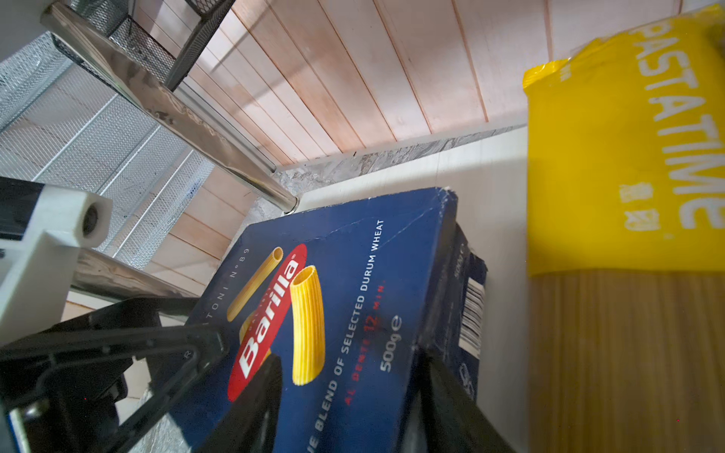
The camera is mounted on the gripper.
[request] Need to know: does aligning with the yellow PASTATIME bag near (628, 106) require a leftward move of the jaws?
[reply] no
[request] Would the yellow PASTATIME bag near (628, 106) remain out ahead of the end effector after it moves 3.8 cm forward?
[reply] yes
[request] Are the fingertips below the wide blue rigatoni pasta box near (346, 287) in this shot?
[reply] Yes.
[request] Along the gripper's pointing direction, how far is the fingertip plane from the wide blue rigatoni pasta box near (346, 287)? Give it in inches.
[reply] Approximately 1.3 in.
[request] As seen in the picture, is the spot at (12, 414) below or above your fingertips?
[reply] Below.
